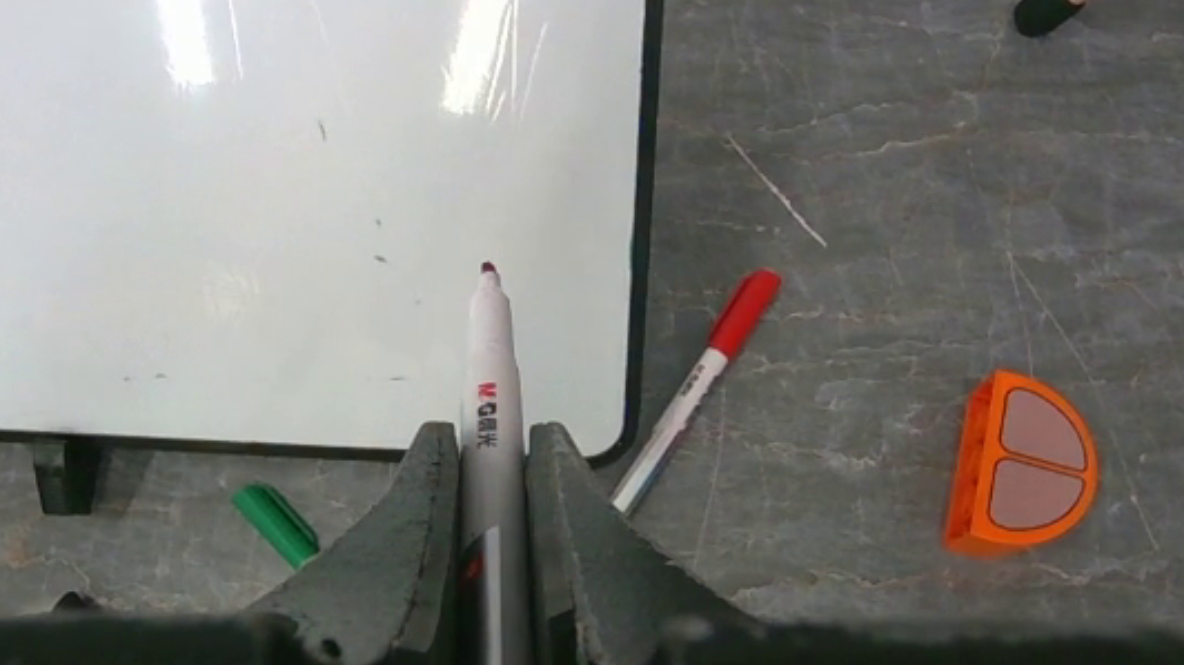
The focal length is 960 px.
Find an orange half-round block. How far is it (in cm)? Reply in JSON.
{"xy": [1029, 457], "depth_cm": 33.6}
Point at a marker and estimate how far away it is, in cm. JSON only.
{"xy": [760, 285], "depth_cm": 39.3}
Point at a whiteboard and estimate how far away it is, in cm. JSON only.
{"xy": [196, 94], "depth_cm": 31.5}
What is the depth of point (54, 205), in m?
0.335
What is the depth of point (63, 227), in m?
0.338
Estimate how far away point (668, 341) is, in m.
0.400
